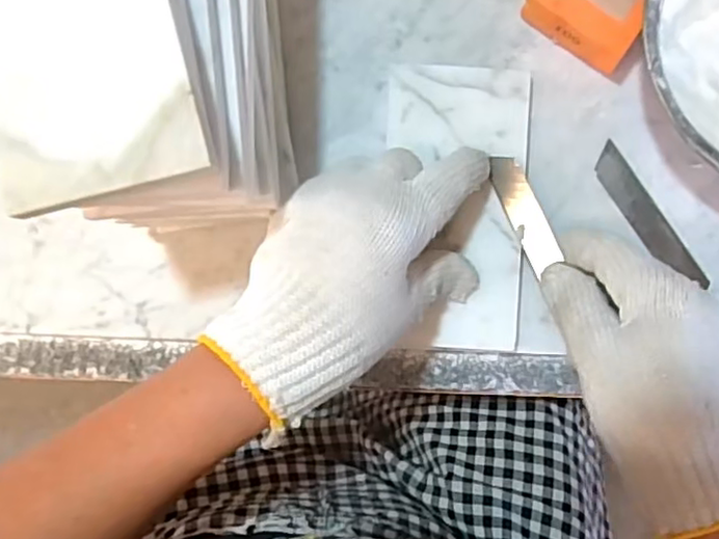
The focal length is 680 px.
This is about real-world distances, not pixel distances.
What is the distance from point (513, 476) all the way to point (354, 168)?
20.5cm

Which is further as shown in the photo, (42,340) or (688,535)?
(42,340)

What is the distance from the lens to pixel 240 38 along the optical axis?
0.957ft

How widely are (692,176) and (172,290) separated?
0.960 ft

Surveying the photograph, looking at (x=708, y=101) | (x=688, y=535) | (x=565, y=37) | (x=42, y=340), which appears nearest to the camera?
(x=688, y=535)

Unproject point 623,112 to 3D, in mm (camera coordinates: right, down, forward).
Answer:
(147, -86, 361)

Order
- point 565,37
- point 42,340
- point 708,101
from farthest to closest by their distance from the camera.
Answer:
point 42,340
point 565,37
point 708,101

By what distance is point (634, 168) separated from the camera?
0.358 metres

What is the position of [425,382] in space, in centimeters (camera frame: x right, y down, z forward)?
(4.0, 6.5, 38.4)

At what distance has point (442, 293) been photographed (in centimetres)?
34.1

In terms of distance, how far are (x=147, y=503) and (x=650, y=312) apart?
22.5 centimetres

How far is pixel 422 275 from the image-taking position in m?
0.326

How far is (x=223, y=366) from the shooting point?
0.287 m

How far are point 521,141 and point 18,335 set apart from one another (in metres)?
0.297

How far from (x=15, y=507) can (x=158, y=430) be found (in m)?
0.057

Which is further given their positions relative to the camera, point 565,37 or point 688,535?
point 565,37

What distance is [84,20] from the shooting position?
0.262m

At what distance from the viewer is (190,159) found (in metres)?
0.254

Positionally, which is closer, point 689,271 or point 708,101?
point 708,101

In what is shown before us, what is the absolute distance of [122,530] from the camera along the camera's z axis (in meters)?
0.278

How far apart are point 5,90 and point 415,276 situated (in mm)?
175

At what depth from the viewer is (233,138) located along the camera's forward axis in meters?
0.283

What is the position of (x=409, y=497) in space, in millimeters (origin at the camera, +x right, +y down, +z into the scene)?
(32, 140, 407)
